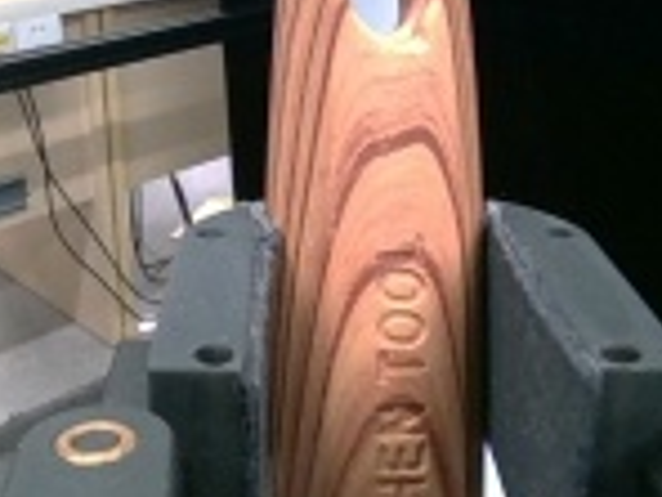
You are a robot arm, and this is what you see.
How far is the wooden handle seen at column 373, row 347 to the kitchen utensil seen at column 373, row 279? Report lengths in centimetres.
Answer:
0.7
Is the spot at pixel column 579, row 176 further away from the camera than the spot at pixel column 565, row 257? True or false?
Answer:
True
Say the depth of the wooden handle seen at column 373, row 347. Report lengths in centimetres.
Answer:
9.8
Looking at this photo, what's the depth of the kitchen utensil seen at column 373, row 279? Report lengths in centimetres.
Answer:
9.9
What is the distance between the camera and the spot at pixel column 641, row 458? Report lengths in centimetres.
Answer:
7.9
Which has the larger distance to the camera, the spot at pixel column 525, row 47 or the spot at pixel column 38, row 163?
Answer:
spot at pixel column 38, row 163
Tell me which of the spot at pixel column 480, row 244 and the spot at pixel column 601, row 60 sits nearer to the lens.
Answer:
spot at pixel column 480, row 244
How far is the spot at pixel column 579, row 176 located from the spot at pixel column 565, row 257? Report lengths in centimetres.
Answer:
134.1
